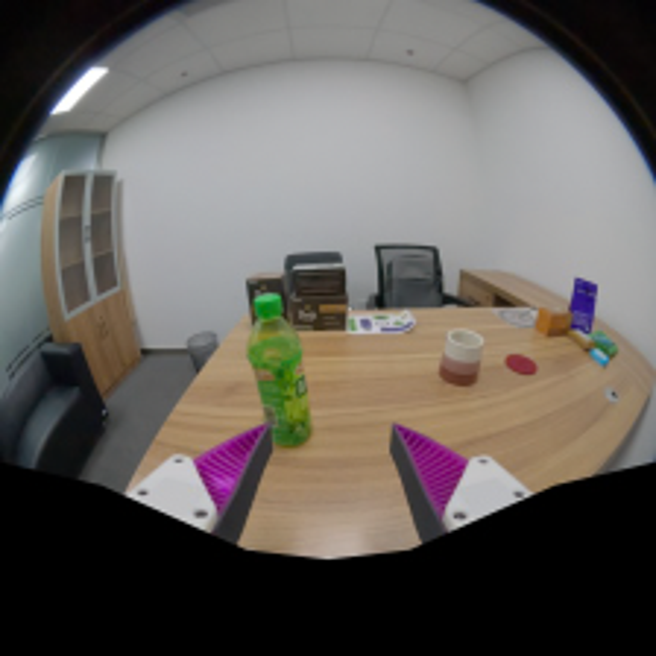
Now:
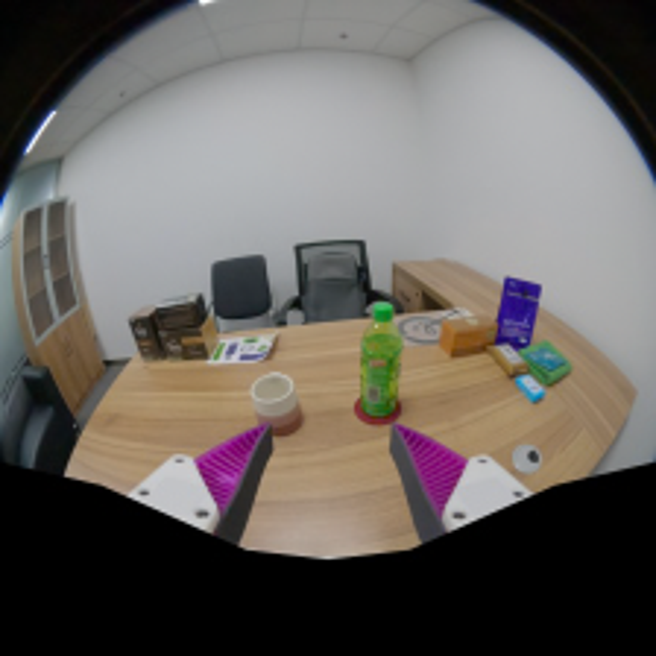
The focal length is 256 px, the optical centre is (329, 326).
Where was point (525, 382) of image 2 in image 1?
[597, 352]
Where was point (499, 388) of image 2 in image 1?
[582, 357]
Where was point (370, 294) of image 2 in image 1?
[444, 296]
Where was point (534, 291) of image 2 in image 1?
[593, 289]
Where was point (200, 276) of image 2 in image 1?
[268, 270]
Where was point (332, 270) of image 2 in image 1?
[413, 271]
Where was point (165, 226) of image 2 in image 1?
[233, 216]
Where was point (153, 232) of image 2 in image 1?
[219, 221]
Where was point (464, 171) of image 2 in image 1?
[521, 190]
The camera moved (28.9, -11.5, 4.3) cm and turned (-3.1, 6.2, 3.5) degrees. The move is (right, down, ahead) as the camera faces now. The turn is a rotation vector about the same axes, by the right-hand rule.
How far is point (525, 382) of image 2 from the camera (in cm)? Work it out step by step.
In image 1: (597, 352)
Lens distortion: too large to triangulate
Depth ≈ 42.3 cm
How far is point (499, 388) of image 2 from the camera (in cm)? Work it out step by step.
In image 1: (582, 357)
Lens distortion: too large to triangulate
Depth ≈ 45.2 cm
